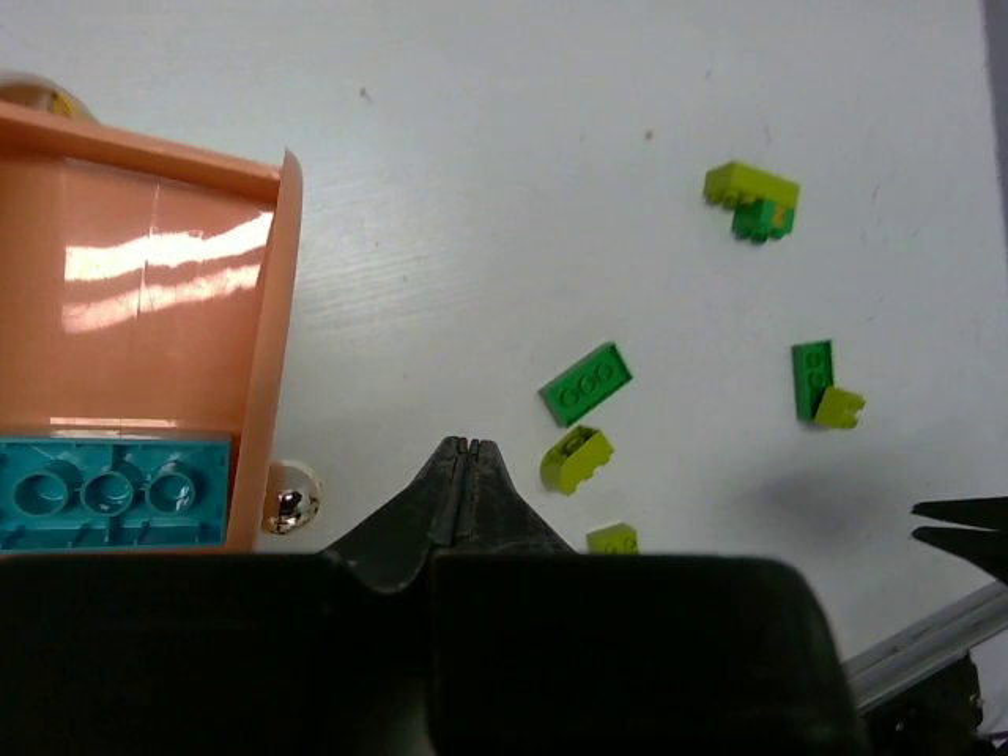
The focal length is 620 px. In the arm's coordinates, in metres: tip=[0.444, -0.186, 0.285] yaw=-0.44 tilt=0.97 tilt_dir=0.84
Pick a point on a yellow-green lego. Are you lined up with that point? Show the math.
Yellow-green lego: at (583, 449)
Spot straight below the gripper: (331, 421)
Gap right in the picture ≈ 0.162 m
Gap up in the picture ≈ -0.020 m
Picture right, in the arm's axes = (cos(yaw), sin(yaw)) = (cos(-0.44), sin(-0.44)) = (0.905, -0.426)
Picture up, in the arm's axes = (-sin(yaw), cos(yaw)) = (0.426, 0.905)
Move = gap right × picture right + gap up × picture up = 0.162 × (0.905, -0.426) + (-0.020) × (0.426, 0.905) = (0.138, -0.087) m
Target = tip + move = (0.444, -0.186) + (0.138, -0.087) = (0.582, -0.273) m
Distance to move = √(0.138² + (-0.087)²) = 0.163 m
Lined up (within 0.02 m)? 0.163 ≥ 0.02, so no
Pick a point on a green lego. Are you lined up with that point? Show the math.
Green lego: at (575, 392)
Spot straight below the gripper: (331, 421)
Gap right in the picture ≈ 0.167 m
Gap up in the picture ≈ 0.019 m
Picture right, in the arm's axes = (cos(yaw), sin(yaw)) = (cos(-0.44), sin(-0.44)) = (0.905, -0.426)
Picture up, in the arm's axes = (-sin(yaw), cos(yaw)) = (0.426, 0.905)
Move = gap right × picture right + gap up × picture up = 0.167 × (0.905, -0.426) + 0.019 × (0.426, 0.905) = (0.159, -0.054) m
Target = tip + move = (0.444, -0.186) + (0.159, -0.054) = (0.603, -0.240) m
Distance to move = √(0.159² + (-0.054)²) = 0.168 m
Lined up (within 0.02 m)? 0.168 ≥ 0.02, so no
